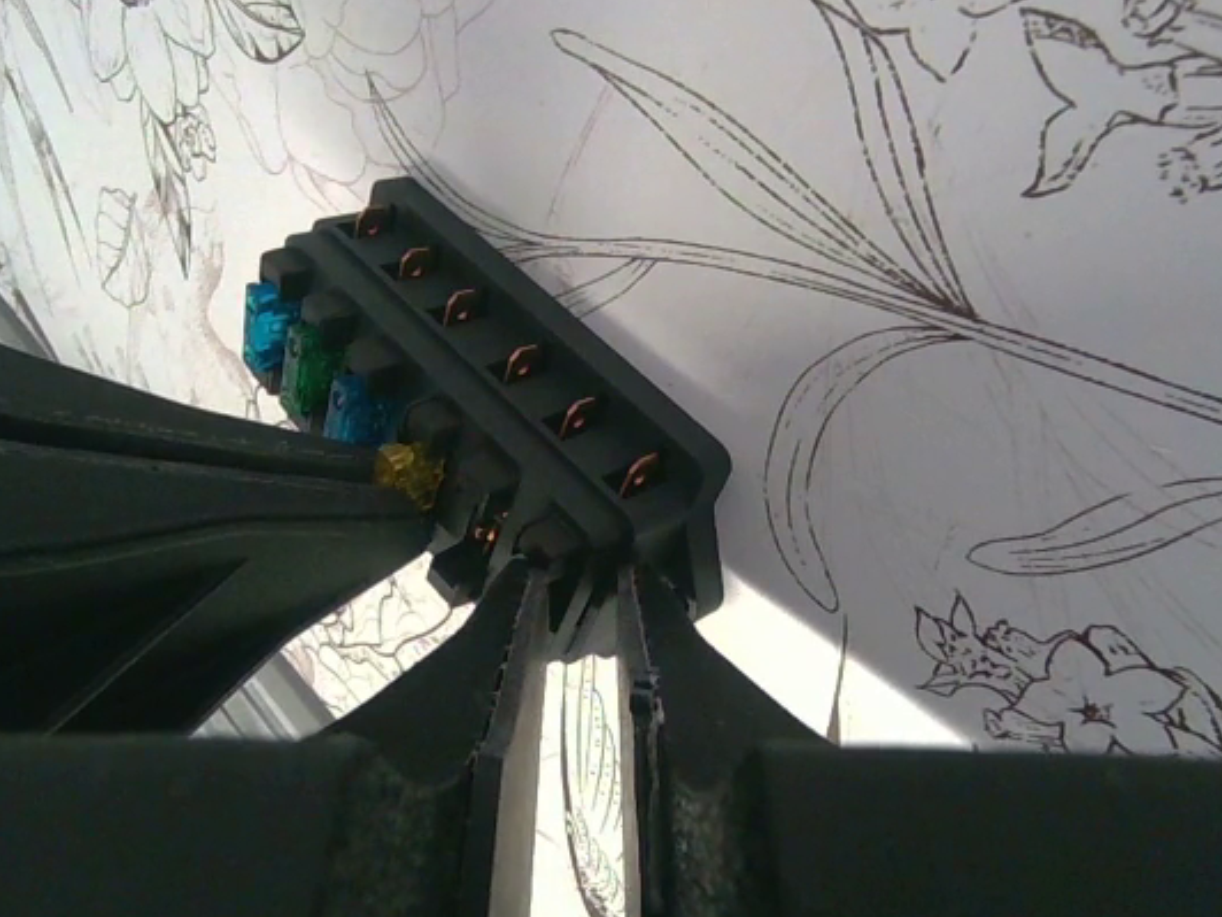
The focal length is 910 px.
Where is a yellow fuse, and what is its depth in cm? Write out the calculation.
Pixel: (405, 467)
Edge pixels: (377, 451), (437, 486)
Apparent span = sqrt((437 - 377)**2 + (486 - 451)**2) = 69 px
Real span ~ 1.2 cm
Distance from the camera = focal length * real span / apparent span = 910 * 1.2 / 69 = 15.8 cm
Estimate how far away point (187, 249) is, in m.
0.271
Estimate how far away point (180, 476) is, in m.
0.117
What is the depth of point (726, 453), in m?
0.148
